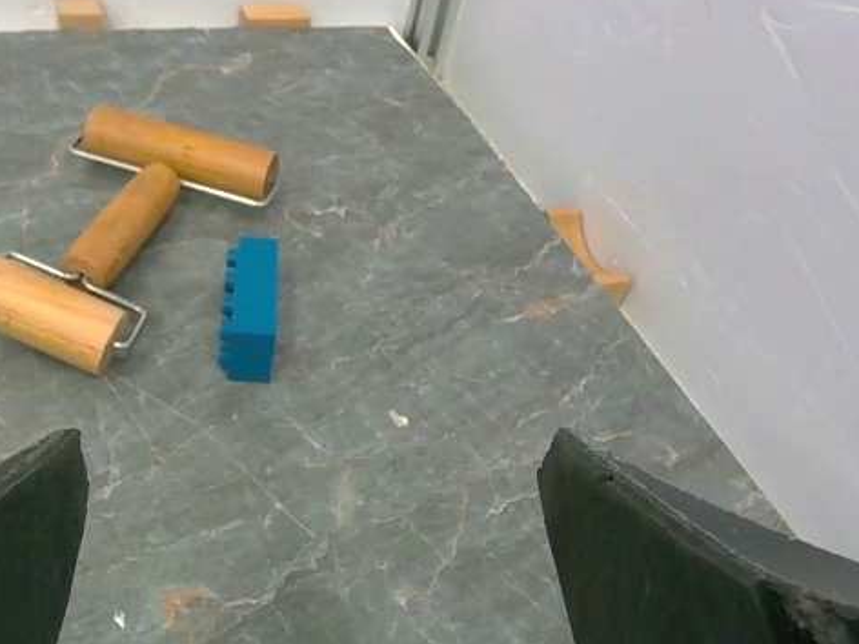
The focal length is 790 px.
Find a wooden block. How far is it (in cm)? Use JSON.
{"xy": [270, 17], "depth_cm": 58.8}
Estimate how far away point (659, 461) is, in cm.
35.0
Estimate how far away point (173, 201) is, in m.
0.404
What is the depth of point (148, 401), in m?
0.334
